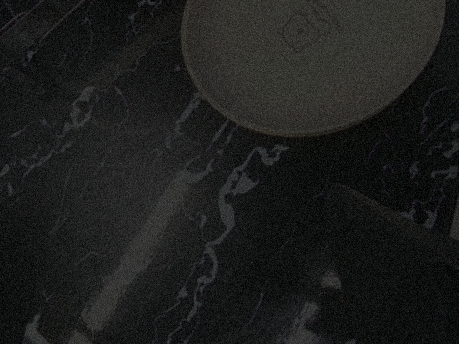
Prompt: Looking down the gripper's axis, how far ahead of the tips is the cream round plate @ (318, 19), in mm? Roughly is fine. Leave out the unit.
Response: 242

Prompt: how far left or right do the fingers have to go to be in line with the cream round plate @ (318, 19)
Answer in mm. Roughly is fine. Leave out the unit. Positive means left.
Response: -105

